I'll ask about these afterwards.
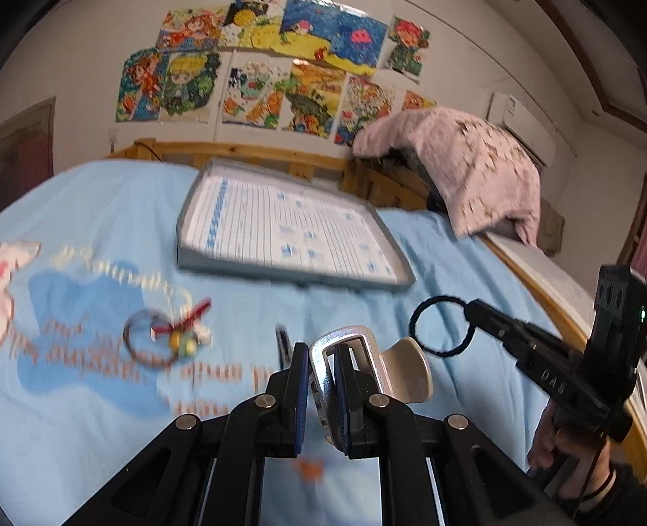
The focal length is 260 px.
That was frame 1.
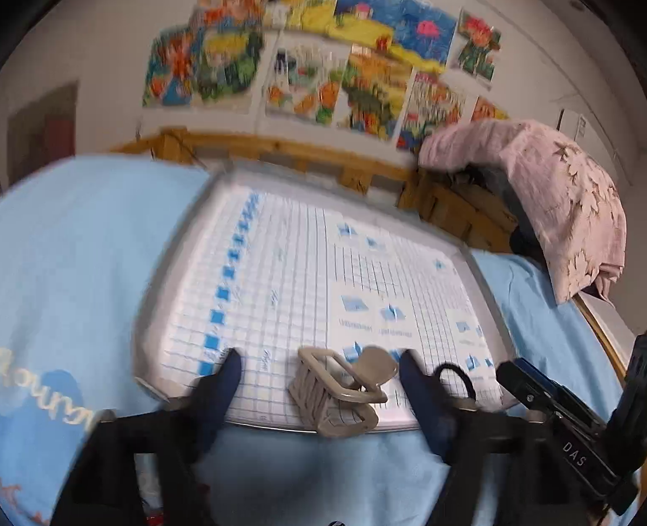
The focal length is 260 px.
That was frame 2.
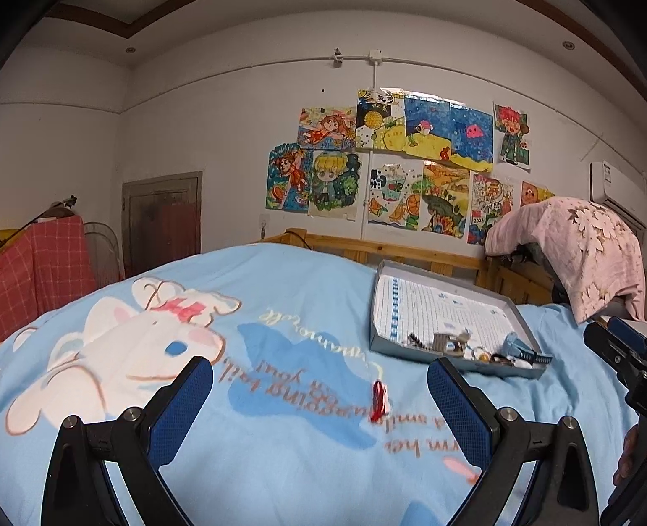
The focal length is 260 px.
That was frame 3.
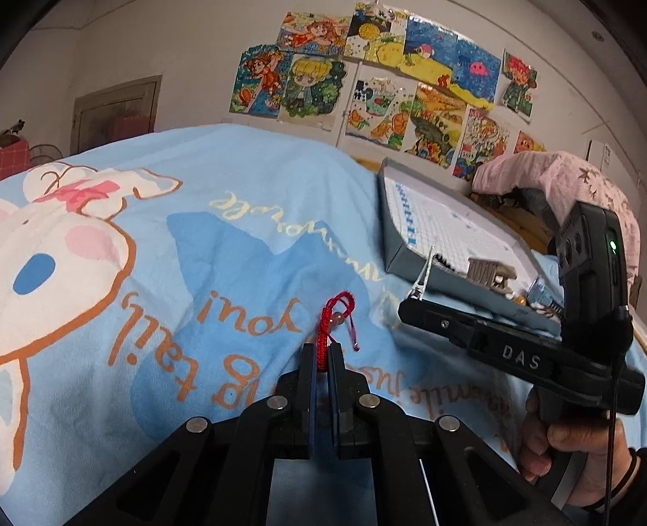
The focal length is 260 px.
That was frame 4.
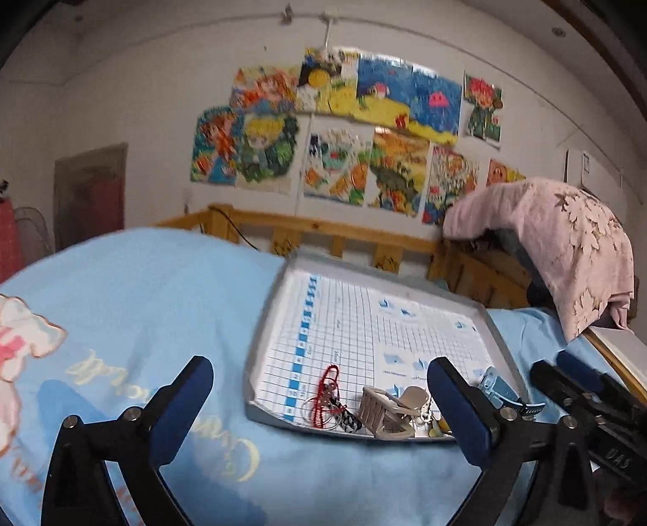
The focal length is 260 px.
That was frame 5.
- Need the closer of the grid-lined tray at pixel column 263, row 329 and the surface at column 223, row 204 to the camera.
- The grid-lined tray at pixel column 263, row 329 is the nearer one.
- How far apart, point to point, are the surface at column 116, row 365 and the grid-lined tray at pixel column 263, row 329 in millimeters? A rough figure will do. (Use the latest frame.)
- approx 149 millimetres
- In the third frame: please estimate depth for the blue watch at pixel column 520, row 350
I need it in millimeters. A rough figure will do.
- Roughly 327 millimetres.
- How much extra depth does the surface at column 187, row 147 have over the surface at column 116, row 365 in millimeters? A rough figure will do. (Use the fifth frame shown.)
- I'd say 874 millimetres.
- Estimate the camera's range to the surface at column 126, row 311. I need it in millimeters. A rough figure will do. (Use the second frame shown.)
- 134 millimetres.
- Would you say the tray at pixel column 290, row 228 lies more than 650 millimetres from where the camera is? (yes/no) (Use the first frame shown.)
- no
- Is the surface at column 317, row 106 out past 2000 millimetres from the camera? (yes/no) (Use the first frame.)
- no
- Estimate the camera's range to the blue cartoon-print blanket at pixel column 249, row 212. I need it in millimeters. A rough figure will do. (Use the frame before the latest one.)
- About 173 millimetres.
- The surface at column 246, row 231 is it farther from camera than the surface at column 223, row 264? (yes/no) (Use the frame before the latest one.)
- yes
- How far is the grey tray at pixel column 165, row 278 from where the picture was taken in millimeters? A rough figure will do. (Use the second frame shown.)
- I'd estimate 154 millimetres.
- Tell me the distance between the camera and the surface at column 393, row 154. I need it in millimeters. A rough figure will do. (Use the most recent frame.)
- Looks like 1021 millimetres.
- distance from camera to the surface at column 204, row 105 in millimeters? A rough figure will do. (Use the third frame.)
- 1339 millimetres or so.
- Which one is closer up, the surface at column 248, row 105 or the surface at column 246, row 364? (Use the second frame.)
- The nearer one is the surface at column 246, row 364.
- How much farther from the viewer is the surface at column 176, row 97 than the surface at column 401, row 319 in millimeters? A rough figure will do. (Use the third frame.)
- 944 millimetres, approximately.
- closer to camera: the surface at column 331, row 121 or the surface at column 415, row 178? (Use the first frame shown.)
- The nearer one is the surface at column 415, row 178.
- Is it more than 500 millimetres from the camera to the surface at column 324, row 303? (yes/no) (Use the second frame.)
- no
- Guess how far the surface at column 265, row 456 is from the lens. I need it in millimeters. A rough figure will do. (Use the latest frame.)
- Around 158 millimetres.
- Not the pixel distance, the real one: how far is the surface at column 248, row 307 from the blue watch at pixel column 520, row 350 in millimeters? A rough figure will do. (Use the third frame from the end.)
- Best guess: 448 millimetres.
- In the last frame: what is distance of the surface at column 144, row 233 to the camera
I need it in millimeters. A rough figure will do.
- 336 millimetres from the camera.
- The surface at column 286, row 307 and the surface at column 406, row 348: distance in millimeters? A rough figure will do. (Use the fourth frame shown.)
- Best guess: 86 millimetres.
